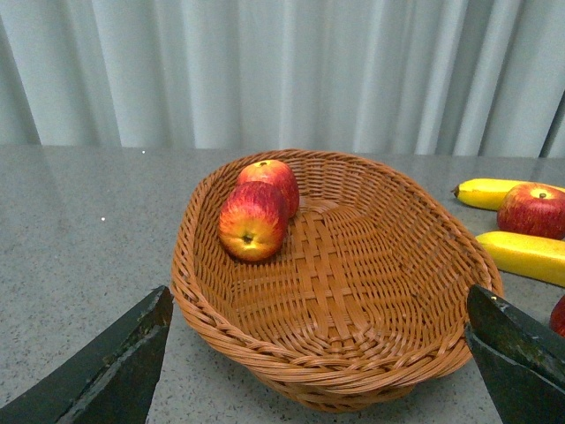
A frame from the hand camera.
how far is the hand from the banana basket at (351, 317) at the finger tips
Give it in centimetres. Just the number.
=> 19.8
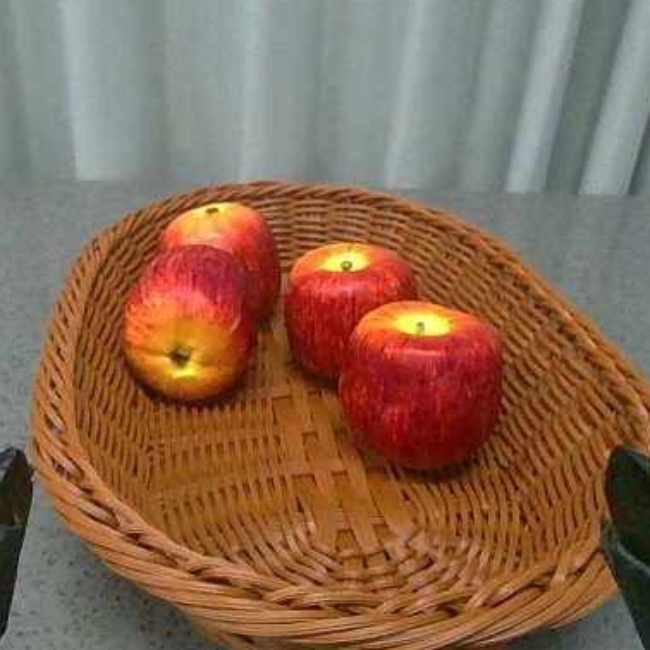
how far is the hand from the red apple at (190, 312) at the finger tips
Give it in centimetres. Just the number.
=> 21.3
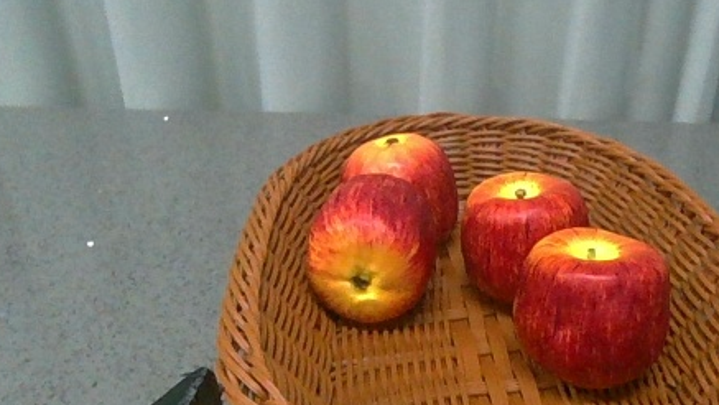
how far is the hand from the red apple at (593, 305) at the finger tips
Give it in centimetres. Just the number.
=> 18.0
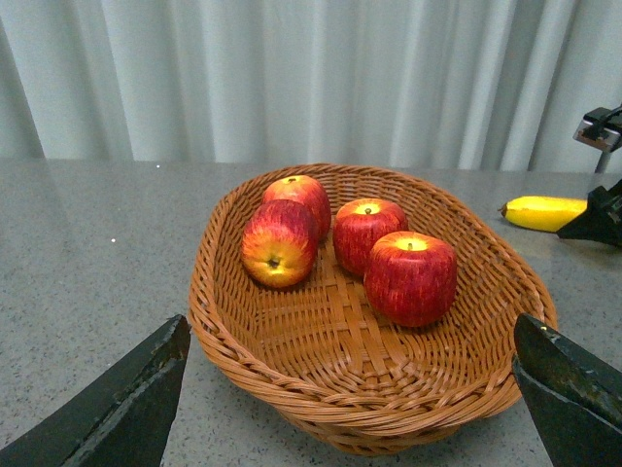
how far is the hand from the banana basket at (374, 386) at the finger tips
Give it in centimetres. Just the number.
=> 17.4
